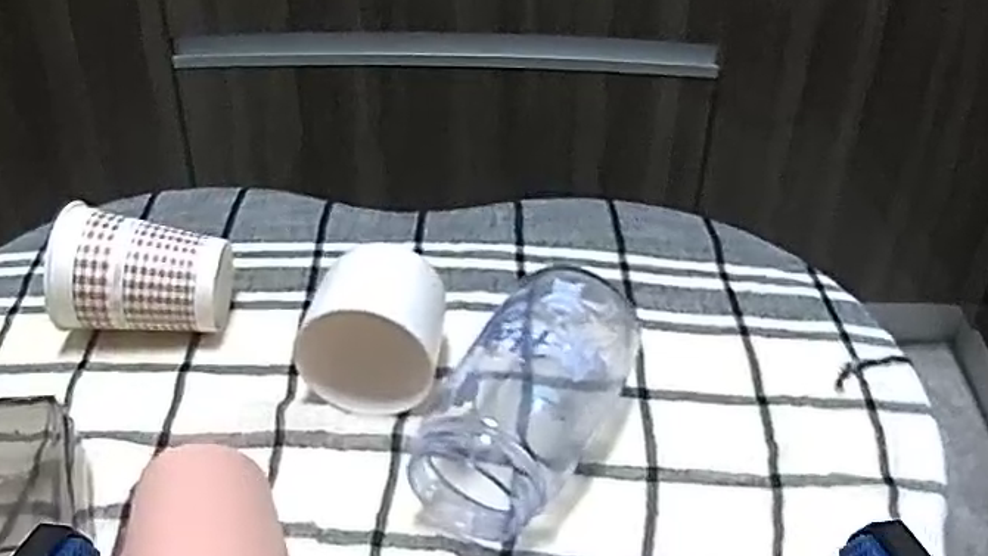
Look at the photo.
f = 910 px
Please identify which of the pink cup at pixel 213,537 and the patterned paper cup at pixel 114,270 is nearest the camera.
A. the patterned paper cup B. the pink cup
B. the pink cup
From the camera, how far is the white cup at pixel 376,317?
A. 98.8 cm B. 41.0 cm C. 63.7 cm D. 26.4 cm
B. 41.0 cm
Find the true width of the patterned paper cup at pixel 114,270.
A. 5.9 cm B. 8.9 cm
A. 5.9 cm
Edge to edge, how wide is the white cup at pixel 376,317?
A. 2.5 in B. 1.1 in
A. 2.5 in
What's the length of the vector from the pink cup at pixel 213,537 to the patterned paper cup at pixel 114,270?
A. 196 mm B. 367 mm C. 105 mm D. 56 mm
A. 196 mm
